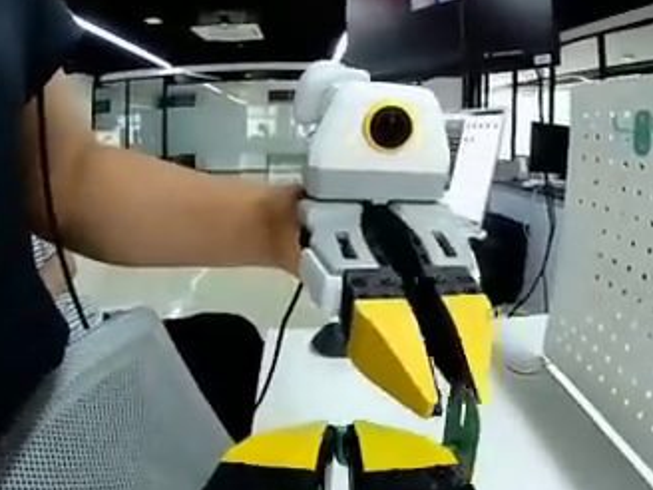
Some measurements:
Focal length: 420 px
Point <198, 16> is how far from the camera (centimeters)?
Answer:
around 438.3 centimeters
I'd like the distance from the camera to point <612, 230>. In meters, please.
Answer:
around 0.372 meters
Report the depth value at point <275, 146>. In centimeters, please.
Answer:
around 542.1 centimeters
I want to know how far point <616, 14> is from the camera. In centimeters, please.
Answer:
around 312.5 centimeters
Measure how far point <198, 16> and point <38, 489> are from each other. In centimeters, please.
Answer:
around 529.2 centimeters
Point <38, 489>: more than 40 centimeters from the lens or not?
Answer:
no
